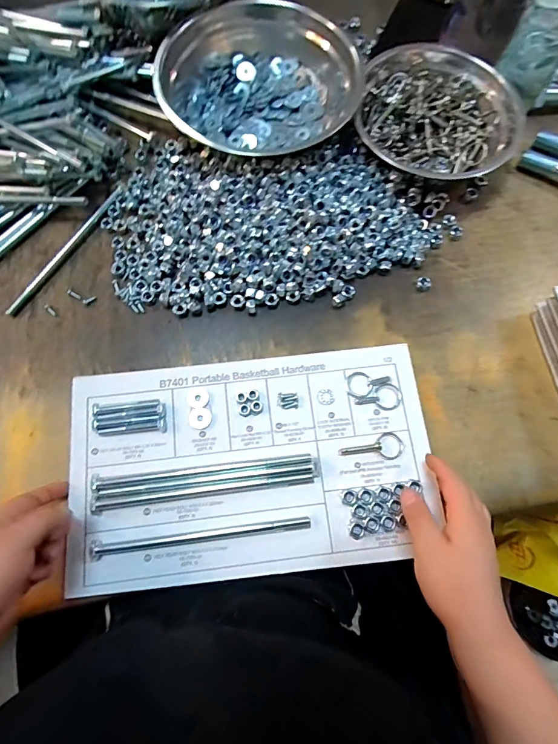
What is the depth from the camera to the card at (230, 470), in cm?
40.6
